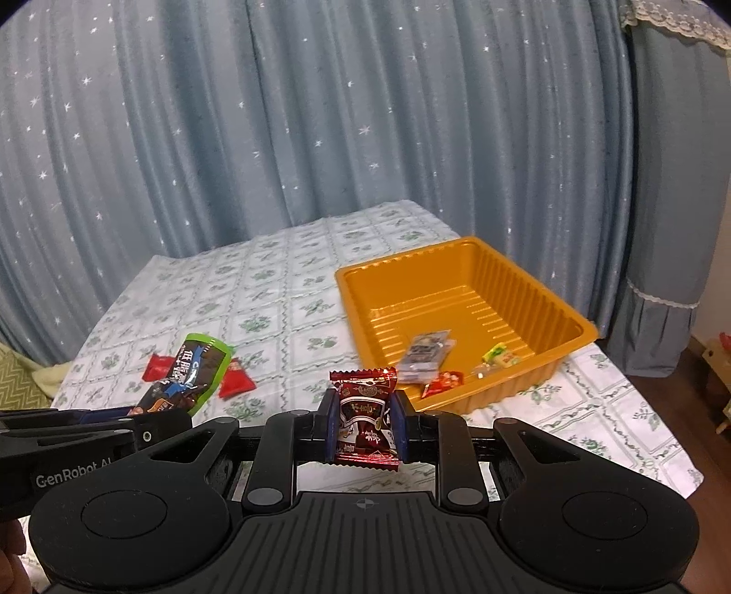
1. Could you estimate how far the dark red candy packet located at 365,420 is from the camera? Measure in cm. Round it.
~13 centimetres
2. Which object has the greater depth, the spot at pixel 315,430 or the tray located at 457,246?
The tray located at 457,246
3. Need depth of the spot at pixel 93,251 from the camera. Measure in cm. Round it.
~81 centimetres
